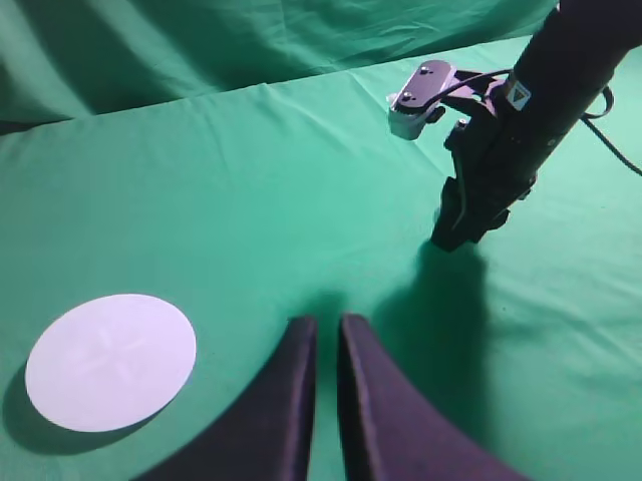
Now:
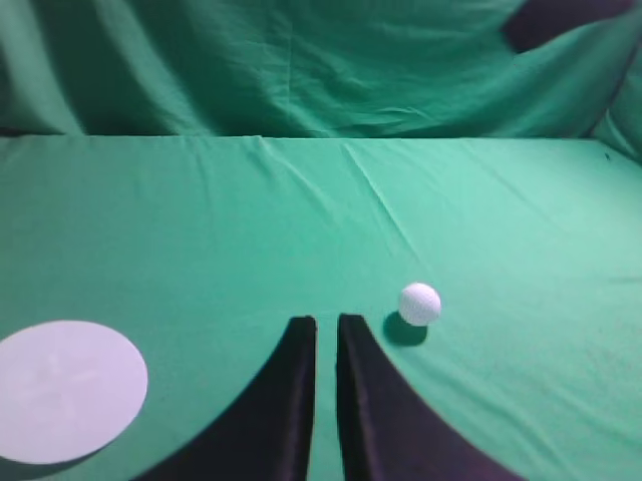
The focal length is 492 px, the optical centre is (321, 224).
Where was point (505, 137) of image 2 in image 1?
[523, 35]
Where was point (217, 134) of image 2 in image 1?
[221, 90]
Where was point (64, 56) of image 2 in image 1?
[53, 39]
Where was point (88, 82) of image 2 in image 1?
[83, 61]
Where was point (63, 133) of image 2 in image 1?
[71, 118]
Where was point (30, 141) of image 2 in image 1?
[42, 132]
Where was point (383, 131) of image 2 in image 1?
[391, 54]
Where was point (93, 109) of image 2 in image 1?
[95, 88]
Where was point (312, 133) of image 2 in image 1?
[317, 70]
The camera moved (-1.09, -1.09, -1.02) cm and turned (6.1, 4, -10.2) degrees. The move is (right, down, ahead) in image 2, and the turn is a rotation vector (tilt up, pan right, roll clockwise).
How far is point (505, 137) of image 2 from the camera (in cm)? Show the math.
Same point in image 1: (523, 35)
Lens distortion: small
Corrected for the turn = (523, 35) rotated by (-6.1, -4, 10.2) degrees = (502, 130)
Disparity in y = 130 − 137 = -7 px, too small to triangulate
Estimated depth ≈ 91.6 cm
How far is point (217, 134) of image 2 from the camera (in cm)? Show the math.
Same point in image 1: (221, 90)
Lens distortion: small
Corrected for the turn = (221, 90) rotated by (-6.1, -4, 10.2) degrees = (208, 125)
Disparity in x = 208 − 217 = -9 px, too small to triangulate
Estimated depth ≈ 74.1 cm
